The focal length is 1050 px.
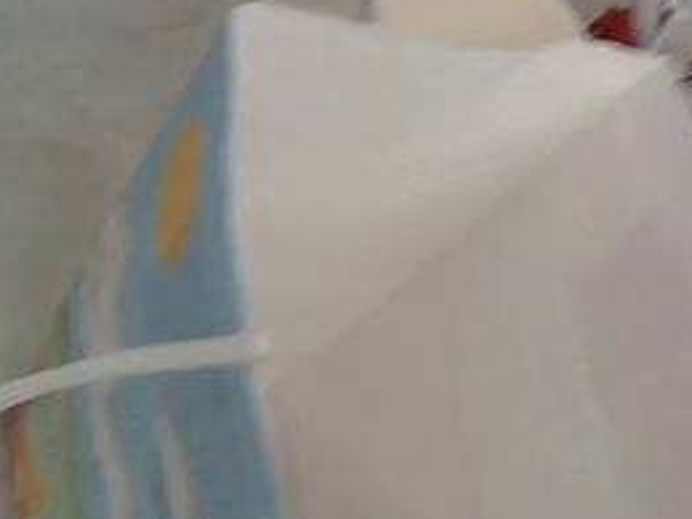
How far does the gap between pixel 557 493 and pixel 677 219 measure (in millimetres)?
90

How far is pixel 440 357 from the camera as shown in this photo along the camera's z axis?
0.334 m

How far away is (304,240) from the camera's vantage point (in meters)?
0.295

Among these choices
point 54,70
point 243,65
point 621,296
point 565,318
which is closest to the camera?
point 243,65

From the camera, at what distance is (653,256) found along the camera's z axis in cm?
25.0

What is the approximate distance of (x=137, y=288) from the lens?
246 mm

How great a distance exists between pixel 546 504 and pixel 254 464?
14.3 cm

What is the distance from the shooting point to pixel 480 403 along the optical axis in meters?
0.317

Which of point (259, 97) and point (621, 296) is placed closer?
point (259, 97)

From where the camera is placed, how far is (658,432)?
25.1 cm

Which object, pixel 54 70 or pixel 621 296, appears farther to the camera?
pixel 54 70

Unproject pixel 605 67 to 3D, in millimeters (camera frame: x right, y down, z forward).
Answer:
(60, -45, 239)

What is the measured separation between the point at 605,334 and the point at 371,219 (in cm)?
7.3

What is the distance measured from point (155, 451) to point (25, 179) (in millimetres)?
262

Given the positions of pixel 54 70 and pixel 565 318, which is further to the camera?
pixel 54 70

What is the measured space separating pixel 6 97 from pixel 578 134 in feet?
0.966

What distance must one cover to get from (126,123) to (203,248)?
306 millimetres

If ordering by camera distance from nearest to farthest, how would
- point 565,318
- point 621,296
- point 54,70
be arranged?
point 621,296
point 565,318
point 54,70

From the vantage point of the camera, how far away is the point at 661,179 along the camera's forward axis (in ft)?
0.813

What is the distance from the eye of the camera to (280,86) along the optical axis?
0.222 metres

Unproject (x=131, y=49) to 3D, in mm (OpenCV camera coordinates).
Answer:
(-97, -97, 512)

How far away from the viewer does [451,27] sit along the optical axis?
388 millimetres

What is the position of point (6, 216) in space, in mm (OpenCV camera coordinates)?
(-136, -17, 452)
